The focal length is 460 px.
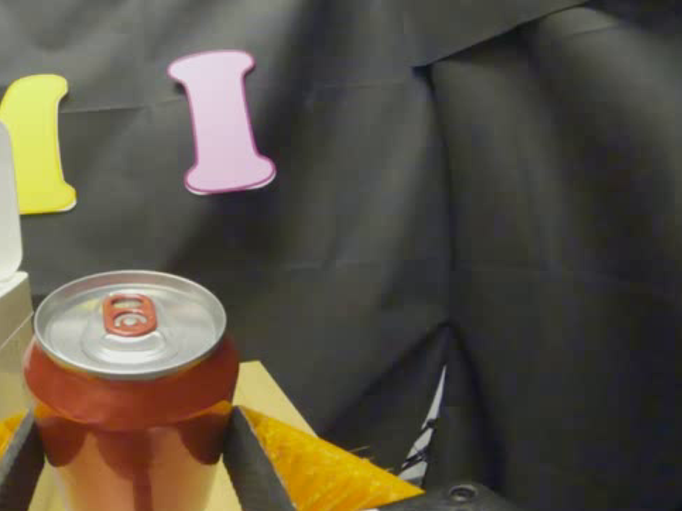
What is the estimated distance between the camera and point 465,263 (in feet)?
2.835

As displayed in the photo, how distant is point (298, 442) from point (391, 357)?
827 mm

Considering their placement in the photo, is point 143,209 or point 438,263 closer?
point 143,209

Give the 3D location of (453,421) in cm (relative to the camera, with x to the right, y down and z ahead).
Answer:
(29.1, 40.4, 93.0)

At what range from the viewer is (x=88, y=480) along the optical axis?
0.102m

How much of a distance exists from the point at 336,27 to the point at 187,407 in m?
0.911

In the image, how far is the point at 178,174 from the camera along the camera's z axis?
0.757 meters

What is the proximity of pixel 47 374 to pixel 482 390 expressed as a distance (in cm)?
88.3

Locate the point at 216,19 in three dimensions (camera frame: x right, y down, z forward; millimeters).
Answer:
(-204, -531, 760)

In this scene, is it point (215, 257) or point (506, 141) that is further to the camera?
point (215, 257)

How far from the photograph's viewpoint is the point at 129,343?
103mm

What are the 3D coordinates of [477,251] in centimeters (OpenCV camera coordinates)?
(26.6, -0.2, 82.6)

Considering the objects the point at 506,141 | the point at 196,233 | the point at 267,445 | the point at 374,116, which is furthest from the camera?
the point at 374,116

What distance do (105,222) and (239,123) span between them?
325 millimetres

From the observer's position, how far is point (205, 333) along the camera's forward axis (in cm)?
11.5

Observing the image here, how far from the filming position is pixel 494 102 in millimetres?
705

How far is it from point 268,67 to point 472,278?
1.942ft

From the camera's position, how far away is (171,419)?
0.100 m

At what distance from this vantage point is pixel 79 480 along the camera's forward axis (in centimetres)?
10.2

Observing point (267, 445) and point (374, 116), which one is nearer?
point (267, 445)

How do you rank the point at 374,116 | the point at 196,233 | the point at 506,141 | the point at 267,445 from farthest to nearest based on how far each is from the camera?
the point at 374,116 > the point at 196,233 > the point at 506,141 > the point at 267,445

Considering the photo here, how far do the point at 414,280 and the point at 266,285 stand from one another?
29.9cm

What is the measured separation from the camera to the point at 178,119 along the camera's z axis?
29.52 inches
